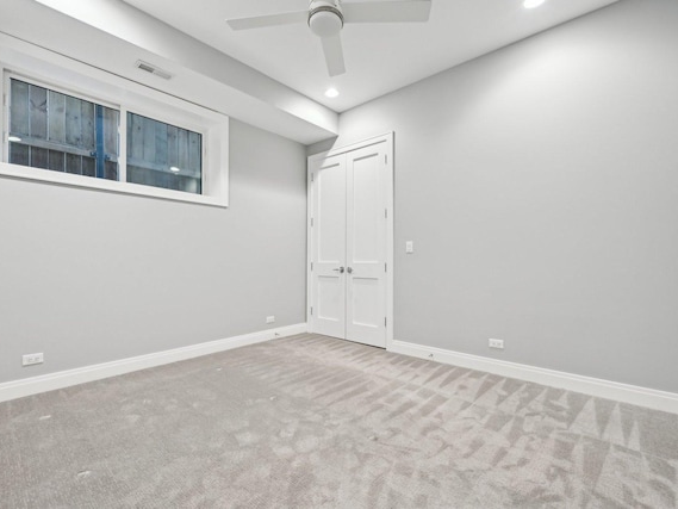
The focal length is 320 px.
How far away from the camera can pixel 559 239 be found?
2.82 m

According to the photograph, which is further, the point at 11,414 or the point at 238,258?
the point at 238,258

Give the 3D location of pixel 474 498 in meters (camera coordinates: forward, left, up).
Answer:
(1.46, -0.60, -1.09)

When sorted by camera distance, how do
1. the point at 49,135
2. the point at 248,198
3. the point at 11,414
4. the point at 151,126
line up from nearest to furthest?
the point at 11,414
the point at 49,135
the point at 151,126
the point at 248,198

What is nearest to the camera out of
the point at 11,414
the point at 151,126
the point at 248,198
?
the point at 11,414

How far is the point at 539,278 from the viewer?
9.57ft

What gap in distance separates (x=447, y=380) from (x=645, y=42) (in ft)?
9.96

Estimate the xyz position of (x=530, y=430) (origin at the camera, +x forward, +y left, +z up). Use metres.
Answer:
(2.07, -1.20, -1.10)

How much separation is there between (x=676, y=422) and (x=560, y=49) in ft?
9.63

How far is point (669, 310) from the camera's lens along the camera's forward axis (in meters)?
2.41

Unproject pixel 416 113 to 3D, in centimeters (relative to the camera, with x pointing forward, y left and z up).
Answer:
(371, -88, 161)

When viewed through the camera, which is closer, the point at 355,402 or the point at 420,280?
the point at 355,402

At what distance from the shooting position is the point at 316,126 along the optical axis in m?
4.15

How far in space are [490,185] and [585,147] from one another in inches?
29.6

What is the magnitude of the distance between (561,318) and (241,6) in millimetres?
3660

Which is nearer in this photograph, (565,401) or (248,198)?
(565,401)

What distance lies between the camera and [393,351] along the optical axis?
381 centimetres

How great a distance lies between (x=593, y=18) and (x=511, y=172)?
1275 mm

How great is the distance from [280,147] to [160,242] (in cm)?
213

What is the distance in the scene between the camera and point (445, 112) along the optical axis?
3.50m

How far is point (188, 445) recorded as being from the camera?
1814 millimetres

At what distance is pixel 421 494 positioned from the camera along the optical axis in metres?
1.48

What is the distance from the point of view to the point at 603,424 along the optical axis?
7.11ft
